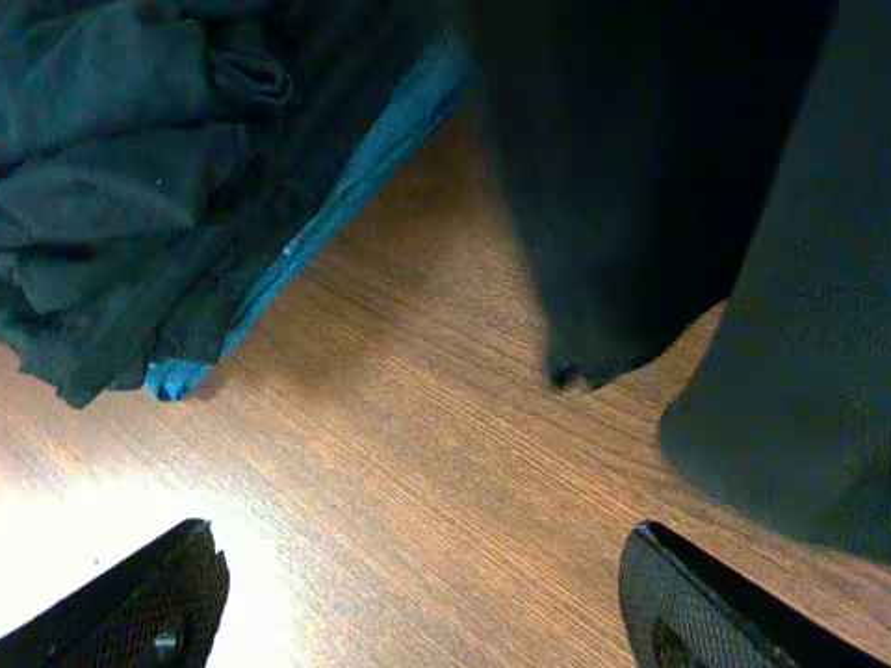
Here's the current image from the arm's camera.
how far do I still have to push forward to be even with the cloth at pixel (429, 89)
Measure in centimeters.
about 30.8 cm

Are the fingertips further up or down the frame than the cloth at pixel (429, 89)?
down

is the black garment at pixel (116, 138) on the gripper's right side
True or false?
false

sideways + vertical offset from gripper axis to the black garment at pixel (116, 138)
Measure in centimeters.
left by 12.7 cm / up by 4.1 cm

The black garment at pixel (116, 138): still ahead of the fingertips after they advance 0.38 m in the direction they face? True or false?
false

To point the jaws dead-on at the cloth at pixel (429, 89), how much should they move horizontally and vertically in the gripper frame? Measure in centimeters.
right by 0.5 cm / up by 5.4 cm

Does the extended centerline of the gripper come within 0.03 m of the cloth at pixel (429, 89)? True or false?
false

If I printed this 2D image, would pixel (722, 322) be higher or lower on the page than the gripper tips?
higher

